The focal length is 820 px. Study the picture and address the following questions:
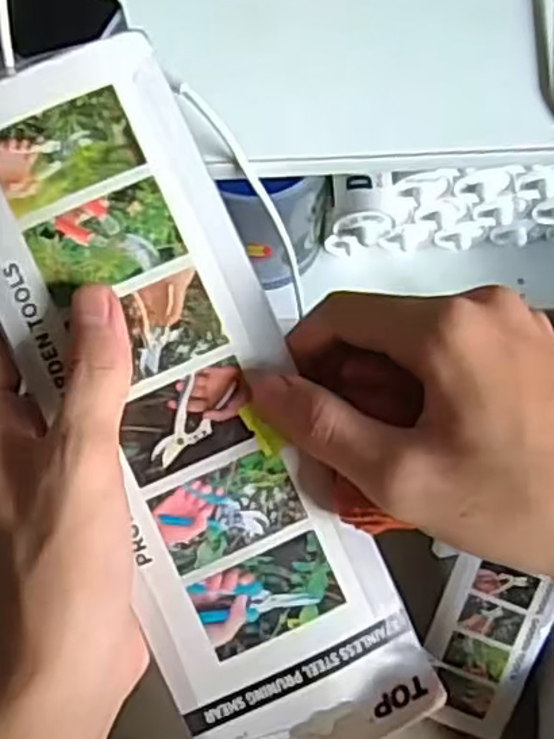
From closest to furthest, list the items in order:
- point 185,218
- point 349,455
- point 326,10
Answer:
point 349,455 → point 185,218 → point 326,10

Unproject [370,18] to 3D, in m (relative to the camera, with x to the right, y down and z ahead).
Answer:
(0.064, -0.236, 0.572)

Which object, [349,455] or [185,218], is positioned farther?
[185,218]

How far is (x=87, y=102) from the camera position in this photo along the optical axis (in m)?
0.288

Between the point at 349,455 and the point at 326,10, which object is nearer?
the point at 349,455

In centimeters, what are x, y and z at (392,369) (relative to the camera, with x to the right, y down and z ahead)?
(3.8, 0.1, 26.7)

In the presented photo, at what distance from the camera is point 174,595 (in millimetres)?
284

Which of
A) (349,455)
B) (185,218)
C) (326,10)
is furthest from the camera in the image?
(326,10)

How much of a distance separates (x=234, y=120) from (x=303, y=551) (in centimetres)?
38.5

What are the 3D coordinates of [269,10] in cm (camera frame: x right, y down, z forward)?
(-0.5, -24.2, 57.3)

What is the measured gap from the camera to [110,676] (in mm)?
259

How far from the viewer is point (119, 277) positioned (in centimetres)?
28.8

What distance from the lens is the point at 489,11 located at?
1.797 feet

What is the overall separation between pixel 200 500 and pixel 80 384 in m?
0.059

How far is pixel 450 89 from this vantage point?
1.880 feet

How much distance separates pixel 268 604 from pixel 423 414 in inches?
3.49

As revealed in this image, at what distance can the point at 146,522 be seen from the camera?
0.284m

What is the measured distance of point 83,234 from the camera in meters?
0.287

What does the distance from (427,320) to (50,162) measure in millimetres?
140

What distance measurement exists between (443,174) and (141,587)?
0.455 metres

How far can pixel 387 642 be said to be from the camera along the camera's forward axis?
0.954 feet

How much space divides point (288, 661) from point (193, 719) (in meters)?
0.040
